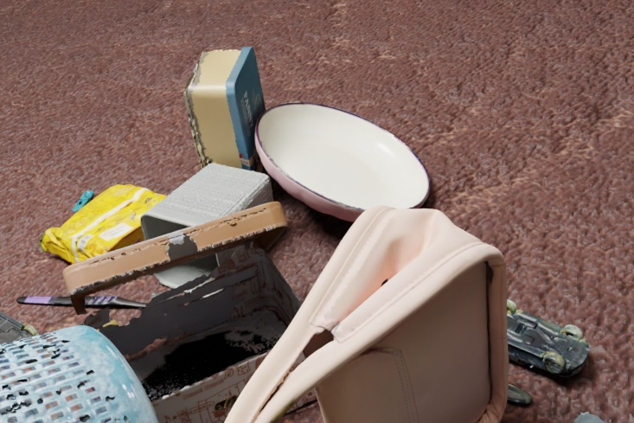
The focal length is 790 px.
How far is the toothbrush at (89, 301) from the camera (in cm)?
79.8
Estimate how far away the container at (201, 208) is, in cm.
79.5
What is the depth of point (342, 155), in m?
0.811
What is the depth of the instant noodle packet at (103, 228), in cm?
86.6
